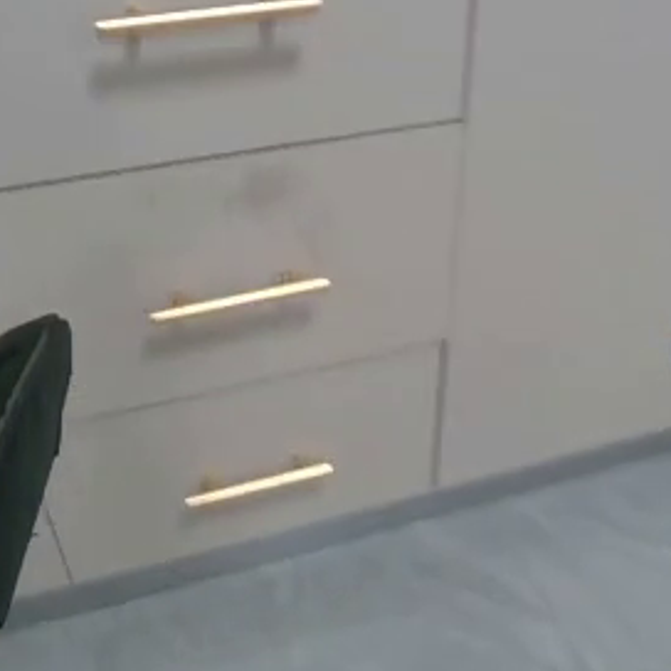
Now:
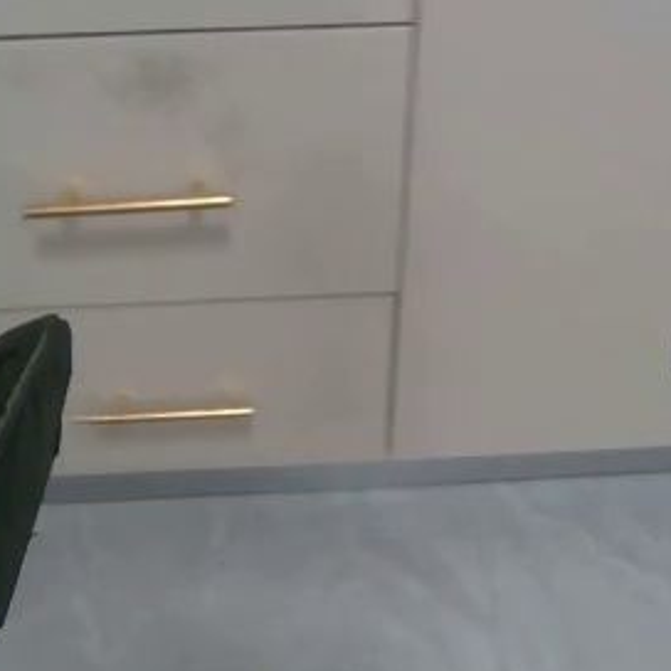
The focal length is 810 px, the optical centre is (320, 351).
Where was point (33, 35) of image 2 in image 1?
[164, 166]
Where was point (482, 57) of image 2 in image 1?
[509, 146]
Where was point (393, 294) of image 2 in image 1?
[441, 342]
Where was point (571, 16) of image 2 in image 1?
[571, 108]
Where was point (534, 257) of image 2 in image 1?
[544, 299]
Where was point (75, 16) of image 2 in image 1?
[202, 146]
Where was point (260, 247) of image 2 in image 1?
[335, 322]
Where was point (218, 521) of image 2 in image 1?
[296, 579]
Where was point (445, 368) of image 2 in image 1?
[474, 405]
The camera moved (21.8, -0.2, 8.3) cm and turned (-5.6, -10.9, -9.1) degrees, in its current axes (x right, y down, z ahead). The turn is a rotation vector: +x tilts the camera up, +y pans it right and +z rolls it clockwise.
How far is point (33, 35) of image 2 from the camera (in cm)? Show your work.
In image 1: (164, 166)
Lens distortion: small
With the camera's turn undone = (164, 166) rotated by (5.6, 10.9, 9.1) degrees = (355, 73)
Parallax in x = 355 - 33 = 322 px
Pixels from centre = 355 - 320 = 35 px
Depth = (focal length * move right - pixels from centre * move ahead) / parallax = (810 * 21.8 - 35 * 8.3) / 322 = (17658 - 290.5) / 322 = 17367.5 / 322 = 53.9 cm
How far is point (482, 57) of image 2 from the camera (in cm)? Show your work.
In image 1: (509, 146)
Lens distortion: small
With the camera's turn undone = (509, 146) rotated by (5.6, 10.9, 9.1) degrees = (730, 91)
Parallax in x = 730 - 482 = 248 px
Pixels from centre = 730 - 320 = 410 px
Depth = (focal length * move right - pixels from centre * move ahead) / parallax = (810 * 21.8 - 410 * 8.3) / 248 = (17658 - 3403) / 248 = 14255 / 248 = 57.5 cm
